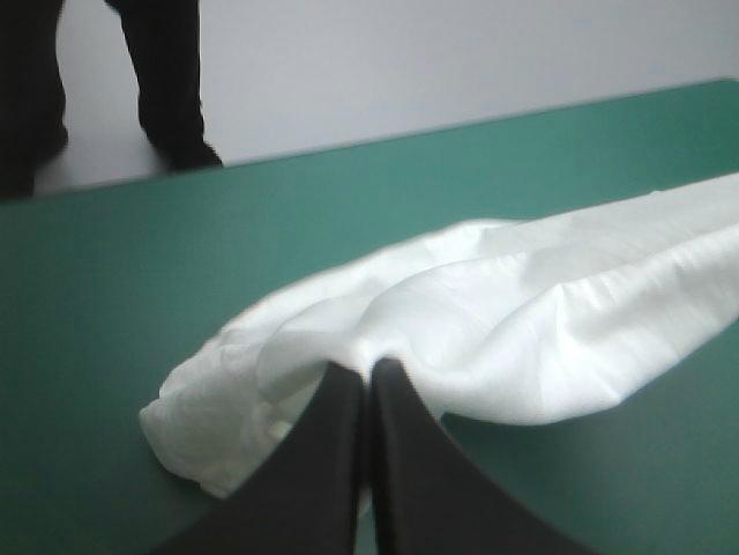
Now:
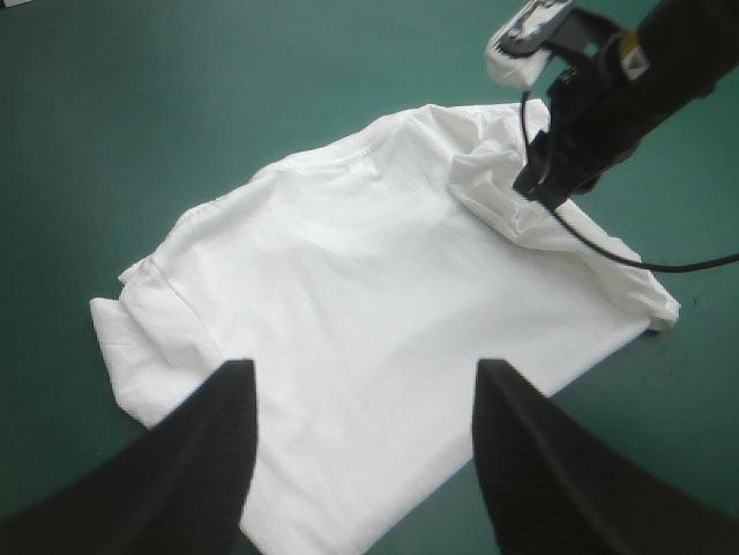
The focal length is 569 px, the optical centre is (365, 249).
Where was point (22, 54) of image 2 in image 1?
[84, 256]
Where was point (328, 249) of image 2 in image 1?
out of view
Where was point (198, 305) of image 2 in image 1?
out of view
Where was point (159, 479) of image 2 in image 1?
on the gripper
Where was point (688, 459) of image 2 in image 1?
out of view
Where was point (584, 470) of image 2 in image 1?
on the gripper
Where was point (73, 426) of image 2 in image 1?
out of view
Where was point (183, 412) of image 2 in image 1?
on the gripper
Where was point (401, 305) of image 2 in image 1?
out of view
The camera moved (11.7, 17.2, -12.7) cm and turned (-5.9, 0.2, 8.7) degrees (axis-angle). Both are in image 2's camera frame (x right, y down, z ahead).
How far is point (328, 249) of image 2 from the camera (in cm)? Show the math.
Same point in image 1: out of view, so can't triangulate
Depth by eye: about 48.2 cm
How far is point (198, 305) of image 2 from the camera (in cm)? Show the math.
Same point in image 1: out of view, so can't triangulate
Depth by eye: about 43.8 cm
